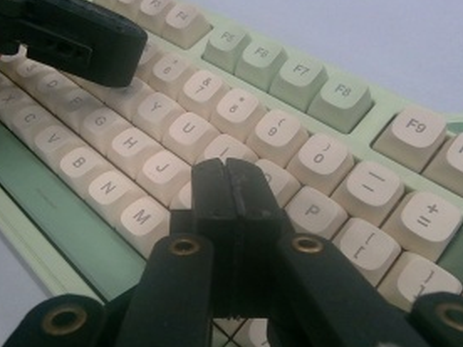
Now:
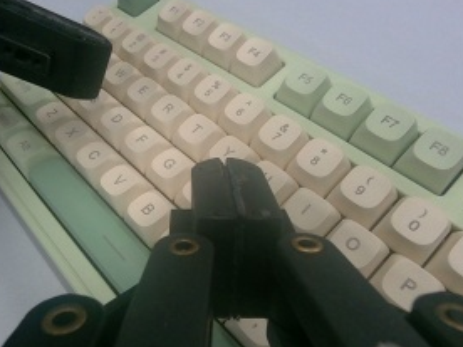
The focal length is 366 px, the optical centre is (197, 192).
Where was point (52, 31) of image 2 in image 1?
moved
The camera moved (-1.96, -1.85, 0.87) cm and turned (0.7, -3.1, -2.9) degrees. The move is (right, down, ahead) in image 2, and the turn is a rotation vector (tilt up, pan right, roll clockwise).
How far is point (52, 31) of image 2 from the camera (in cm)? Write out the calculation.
Same point in image 1: it moved, so can't triangulate
Depth ≈ 12.6 cm
